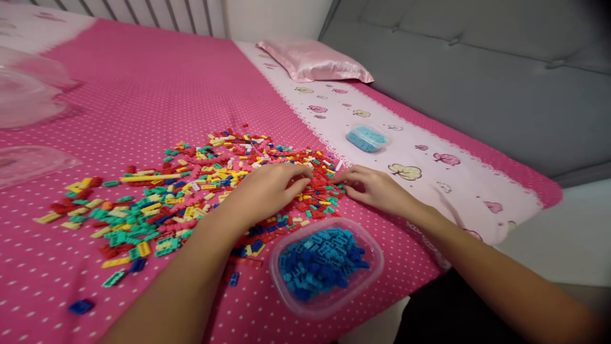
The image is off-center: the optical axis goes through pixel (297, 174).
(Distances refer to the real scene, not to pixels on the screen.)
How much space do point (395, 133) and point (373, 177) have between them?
41.5 centimetres

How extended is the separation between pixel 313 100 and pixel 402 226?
0.638 metres

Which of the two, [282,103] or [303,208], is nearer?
[303,208]

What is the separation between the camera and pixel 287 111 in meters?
0.490

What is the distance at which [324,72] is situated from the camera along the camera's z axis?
75.9 cm

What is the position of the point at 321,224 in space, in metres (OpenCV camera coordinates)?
(0.031, 0.085, 0.193)

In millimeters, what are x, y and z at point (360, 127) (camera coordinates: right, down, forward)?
(178, -174, 427)

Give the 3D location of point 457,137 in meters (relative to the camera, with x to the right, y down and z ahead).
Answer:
(0.586, -0.179, 0.551)

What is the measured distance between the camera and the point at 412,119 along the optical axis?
625 millimetres

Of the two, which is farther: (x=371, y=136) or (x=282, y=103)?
(x=282, y=103)

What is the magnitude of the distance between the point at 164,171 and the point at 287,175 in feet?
0.708

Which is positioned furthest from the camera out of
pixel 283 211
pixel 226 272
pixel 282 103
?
pixel 282 103

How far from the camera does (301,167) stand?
210 millimetres

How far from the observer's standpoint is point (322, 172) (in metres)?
0.319

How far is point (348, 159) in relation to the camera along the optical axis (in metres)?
0.372

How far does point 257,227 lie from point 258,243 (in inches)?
1.01

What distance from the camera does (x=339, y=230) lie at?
20.5cm

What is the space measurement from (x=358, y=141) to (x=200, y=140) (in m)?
0.389

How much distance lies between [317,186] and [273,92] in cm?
54.9

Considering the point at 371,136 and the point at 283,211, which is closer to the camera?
the point at 283,211

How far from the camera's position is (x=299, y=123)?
0.444 meters

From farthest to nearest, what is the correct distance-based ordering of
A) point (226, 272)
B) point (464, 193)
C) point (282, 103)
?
1. point (282, 103)
2. point (464, 193)
3. point (226, 272)

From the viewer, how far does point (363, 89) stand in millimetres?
811
